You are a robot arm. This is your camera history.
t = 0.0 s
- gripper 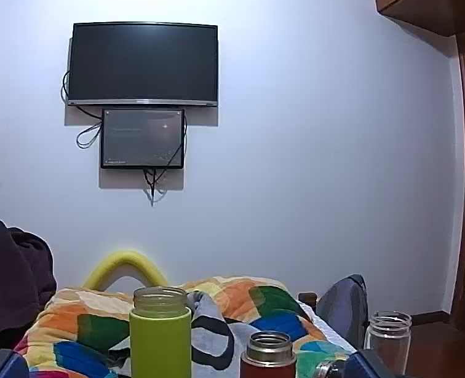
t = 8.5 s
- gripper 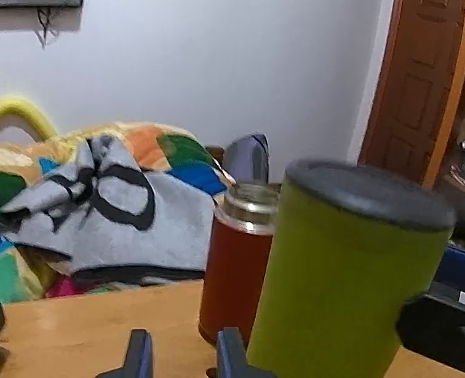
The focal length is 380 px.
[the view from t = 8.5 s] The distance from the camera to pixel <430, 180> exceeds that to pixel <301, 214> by 133 centimetres.
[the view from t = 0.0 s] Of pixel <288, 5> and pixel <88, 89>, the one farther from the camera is pixel <288, 5>.
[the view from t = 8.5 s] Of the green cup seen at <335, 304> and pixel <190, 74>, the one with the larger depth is pixel <190, 74>.
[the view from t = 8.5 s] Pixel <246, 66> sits 198 centimetres from the camera.
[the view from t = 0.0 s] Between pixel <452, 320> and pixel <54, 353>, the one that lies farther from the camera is pixel <452, 320>.
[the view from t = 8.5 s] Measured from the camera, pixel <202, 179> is 89 centimetres away.
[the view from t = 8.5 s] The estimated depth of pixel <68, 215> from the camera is 52 centimetres.
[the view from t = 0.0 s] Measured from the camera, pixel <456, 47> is 226 centimetres away.
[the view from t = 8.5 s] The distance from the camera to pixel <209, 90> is 193 centimetres.
